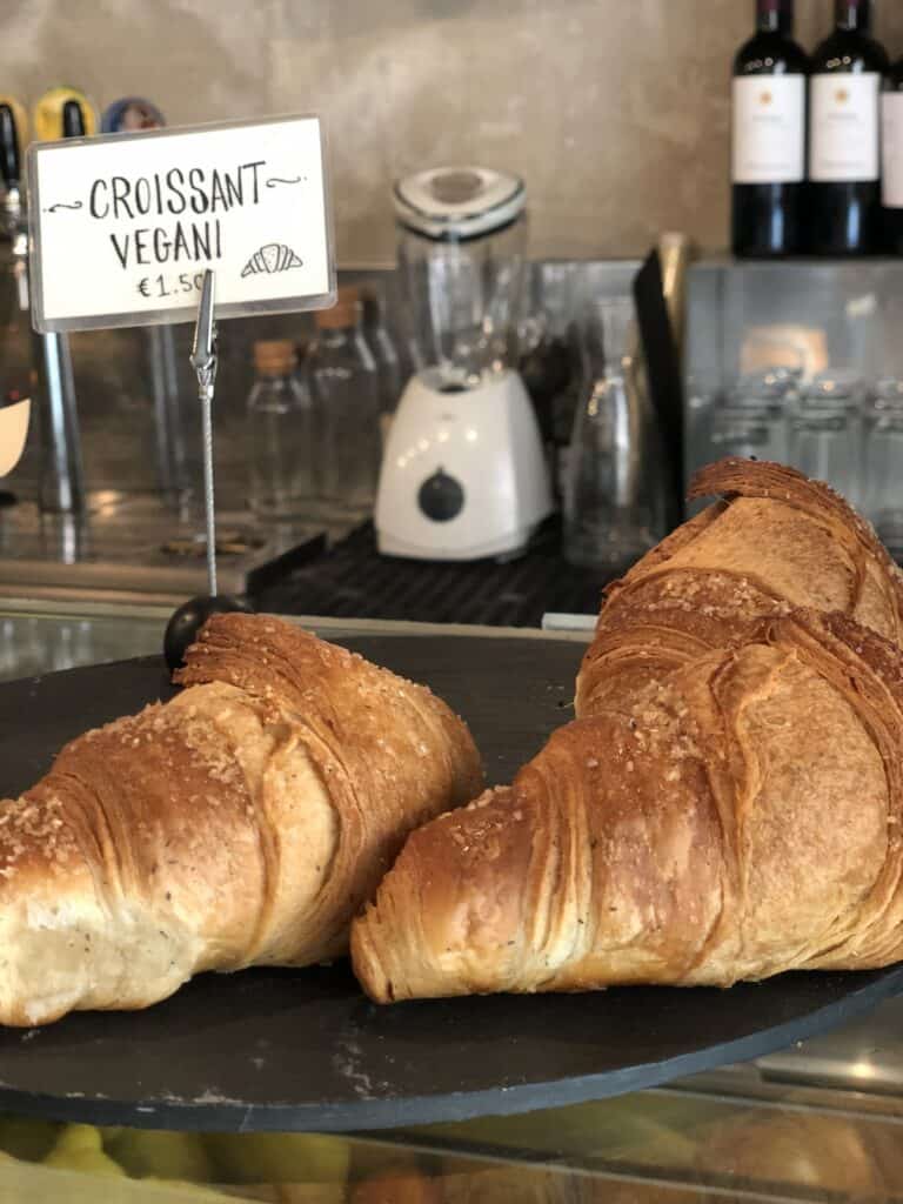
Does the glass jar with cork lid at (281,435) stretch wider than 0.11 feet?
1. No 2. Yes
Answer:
2.
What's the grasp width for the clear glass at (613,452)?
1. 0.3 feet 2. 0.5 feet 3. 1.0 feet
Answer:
1.
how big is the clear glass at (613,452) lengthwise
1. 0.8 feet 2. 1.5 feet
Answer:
1.
